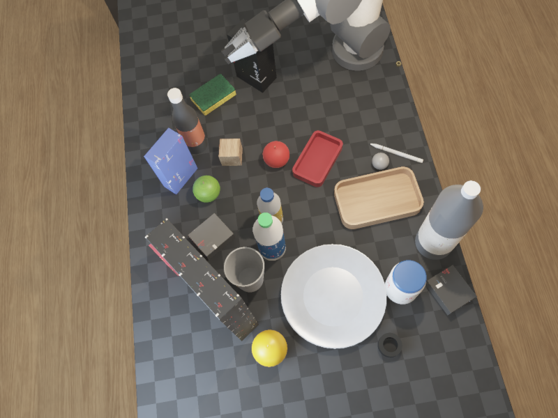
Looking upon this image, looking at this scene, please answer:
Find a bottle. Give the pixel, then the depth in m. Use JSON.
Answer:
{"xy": [449, 220], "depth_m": 0.959}

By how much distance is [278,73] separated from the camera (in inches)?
55.23

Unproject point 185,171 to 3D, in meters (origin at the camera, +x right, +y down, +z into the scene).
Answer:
(-0.236, -0.095, 1.259)

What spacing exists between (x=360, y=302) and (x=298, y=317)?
0.146m

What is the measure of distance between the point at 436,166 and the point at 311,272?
3.707ft

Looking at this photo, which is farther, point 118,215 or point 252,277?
point 118,215

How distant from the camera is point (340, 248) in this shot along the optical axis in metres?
1.175

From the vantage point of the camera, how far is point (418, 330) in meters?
1.113

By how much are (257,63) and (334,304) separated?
63.0cm

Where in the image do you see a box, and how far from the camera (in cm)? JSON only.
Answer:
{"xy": [171, 161], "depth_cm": 117.2}

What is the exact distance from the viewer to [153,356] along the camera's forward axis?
113.0cm

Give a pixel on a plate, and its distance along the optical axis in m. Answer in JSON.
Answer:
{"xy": [333, 296], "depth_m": 1.150}

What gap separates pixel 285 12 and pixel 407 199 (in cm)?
53.2

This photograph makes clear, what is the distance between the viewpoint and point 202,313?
116.0 cm

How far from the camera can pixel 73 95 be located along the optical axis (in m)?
2.344

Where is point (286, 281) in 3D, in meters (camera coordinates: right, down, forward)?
(0.017, 0.170, 1.153)

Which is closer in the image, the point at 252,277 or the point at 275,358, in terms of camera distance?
the point at 275,358

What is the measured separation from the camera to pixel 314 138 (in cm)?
131.2

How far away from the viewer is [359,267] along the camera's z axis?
1164 mm

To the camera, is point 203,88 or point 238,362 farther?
point 203,88
